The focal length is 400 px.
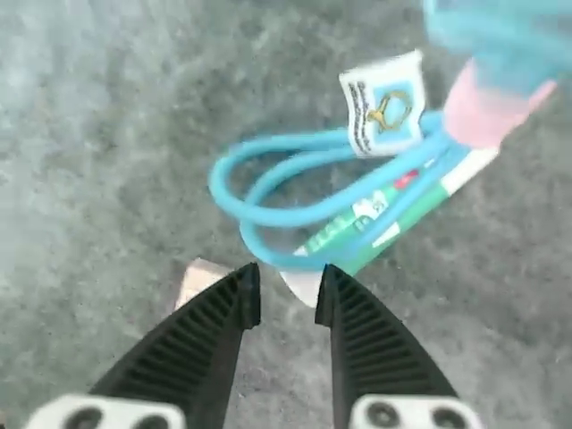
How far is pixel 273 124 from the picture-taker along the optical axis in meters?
0.148

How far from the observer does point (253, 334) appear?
15.4 cm

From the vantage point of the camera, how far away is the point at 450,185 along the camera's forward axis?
0.135 metres

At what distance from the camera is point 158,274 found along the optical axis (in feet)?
0.511

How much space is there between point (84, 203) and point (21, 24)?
2.85 inches

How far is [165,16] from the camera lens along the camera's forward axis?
0.149 meters

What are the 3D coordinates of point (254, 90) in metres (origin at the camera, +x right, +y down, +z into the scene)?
(-0.015, -0.046, 0.148)

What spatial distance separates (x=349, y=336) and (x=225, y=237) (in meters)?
0.070

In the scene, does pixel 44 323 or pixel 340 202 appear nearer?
pixel 340 202

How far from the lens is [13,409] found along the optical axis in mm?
165

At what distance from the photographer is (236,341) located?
114 millimetres

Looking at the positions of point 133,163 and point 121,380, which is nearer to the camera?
point 121,380

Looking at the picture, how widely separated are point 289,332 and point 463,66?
115mm

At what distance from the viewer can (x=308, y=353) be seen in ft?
0.503

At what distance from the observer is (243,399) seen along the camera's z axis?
15.7cm

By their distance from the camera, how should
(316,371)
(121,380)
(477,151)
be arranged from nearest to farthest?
(121,380)
(477,151)
(316,371)

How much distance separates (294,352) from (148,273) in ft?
0.209

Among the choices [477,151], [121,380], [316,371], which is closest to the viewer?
[121,380]

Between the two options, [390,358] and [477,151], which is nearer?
[390,358]

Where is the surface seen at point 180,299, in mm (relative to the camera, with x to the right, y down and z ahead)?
(-40, 30, 142)

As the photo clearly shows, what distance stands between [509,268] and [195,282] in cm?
11.2

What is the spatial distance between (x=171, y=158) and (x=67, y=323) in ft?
0.257

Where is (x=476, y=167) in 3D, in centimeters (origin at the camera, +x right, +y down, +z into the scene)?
(6.1, -1.6, 13.6)
